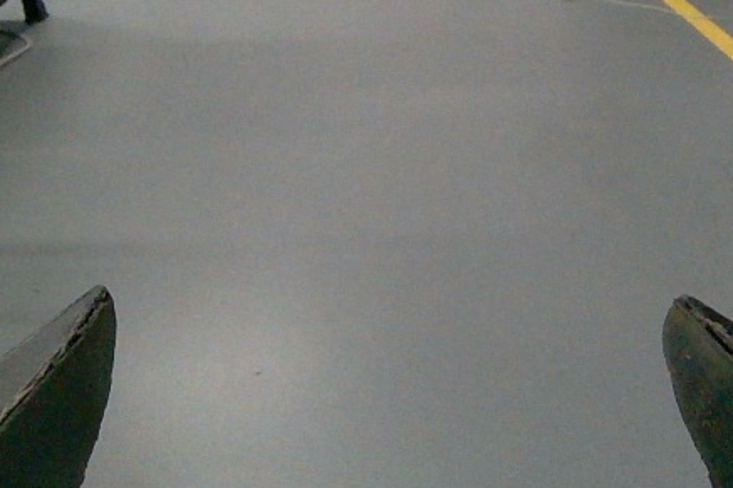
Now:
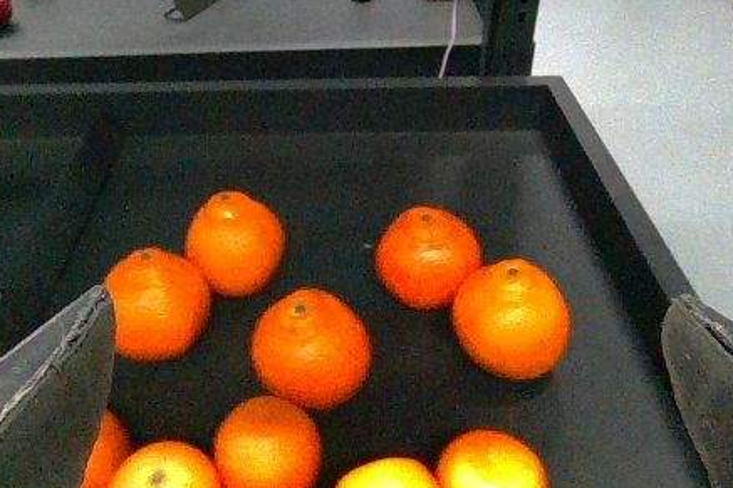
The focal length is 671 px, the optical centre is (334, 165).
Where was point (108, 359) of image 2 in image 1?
on the gripper
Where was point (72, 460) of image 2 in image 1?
on the gripper
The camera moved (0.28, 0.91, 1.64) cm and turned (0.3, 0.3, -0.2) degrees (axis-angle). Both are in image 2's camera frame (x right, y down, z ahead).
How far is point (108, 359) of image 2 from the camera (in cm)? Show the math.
Same point in image 1: it moves with the camera, so can't triangulate
Depth ≈ 9.6 cm
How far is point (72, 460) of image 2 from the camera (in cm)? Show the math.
Same point in image 1: it moves with the camera, so can't triangulate
Depth ≈ 8.6 cm
